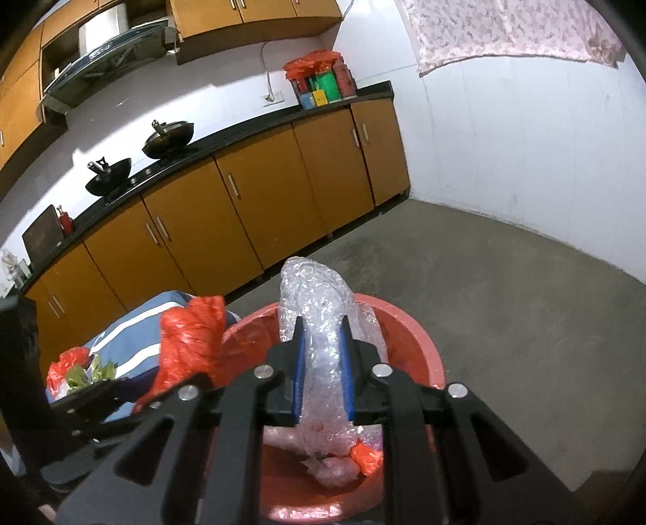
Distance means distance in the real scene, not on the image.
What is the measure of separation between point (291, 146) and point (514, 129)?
1.12 meters

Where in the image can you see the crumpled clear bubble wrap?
(318, 324)

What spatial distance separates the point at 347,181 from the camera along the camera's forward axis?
134.7 cm

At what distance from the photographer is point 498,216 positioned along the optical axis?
1118 mm

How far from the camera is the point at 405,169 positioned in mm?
1534

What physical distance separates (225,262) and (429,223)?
44.80 inches

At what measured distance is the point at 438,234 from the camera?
1210mm

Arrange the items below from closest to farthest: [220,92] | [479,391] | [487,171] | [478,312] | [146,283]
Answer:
[479,391]
[478,312]
[146,283]
[487,171]
[220,92]

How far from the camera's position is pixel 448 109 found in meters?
1.02

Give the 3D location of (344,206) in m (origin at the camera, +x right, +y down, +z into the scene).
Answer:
(0.128, -0.329, 1.400)

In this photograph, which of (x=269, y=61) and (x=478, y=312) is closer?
(x=478, y=312)

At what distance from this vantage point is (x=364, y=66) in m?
1.28

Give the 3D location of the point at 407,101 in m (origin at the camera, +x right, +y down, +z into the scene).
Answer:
(0.523, -0.995, 1.211)

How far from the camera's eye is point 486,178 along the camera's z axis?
3.535 feet

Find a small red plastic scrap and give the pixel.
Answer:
[67,363]

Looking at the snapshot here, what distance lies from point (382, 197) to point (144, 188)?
4.418 ft

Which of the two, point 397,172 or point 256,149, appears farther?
point 397,172

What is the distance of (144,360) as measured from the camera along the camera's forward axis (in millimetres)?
293

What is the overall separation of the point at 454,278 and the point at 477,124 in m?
0.82
